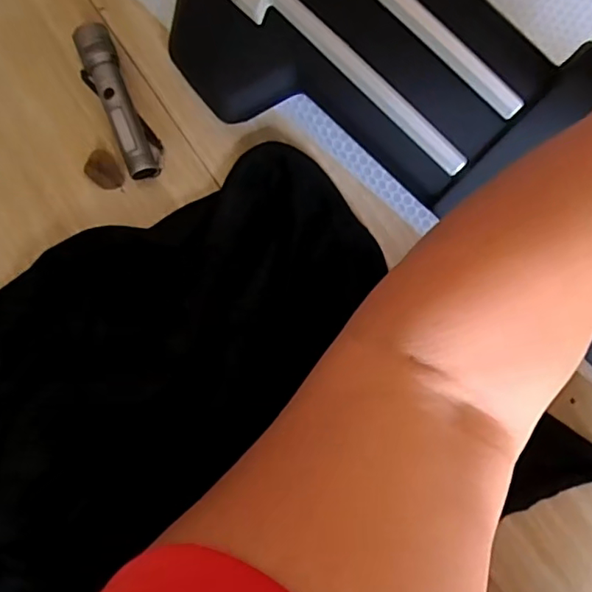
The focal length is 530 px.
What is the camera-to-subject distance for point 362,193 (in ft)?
1.91

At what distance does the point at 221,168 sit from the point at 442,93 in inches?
9.81

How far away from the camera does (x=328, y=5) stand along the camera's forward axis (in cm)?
44.4

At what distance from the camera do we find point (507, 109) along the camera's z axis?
0.41 m

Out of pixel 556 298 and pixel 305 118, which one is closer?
pixel 556 298

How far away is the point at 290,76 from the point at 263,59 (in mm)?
31

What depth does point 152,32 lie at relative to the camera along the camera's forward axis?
0.59 metres

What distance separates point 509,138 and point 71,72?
0.46 m

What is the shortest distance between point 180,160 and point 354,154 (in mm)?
187

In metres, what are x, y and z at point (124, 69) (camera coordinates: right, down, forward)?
(-0.188, -0.248, 0.585)

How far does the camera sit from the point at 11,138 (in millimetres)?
578

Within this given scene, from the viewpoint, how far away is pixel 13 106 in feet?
1.91

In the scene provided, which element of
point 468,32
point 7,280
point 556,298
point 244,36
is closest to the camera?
point 556,298

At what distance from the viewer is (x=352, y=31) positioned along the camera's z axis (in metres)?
0.44

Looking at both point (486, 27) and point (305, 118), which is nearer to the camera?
point (486, 27)

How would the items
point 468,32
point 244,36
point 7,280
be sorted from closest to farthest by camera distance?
point 468,32, point 244,36, point 7,280

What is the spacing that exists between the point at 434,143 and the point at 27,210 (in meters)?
0.41

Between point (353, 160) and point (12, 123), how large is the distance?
373 millimetres

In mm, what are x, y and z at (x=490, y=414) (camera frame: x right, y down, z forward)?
(74, 45, 204)

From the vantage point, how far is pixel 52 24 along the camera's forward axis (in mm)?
585

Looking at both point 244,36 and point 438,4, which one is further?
point 244,36

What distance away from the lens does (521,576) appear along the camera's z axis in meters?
0.55

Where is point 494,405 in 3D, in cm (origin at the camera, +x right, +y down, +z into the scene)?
(7.6, 4.2, 20.4)
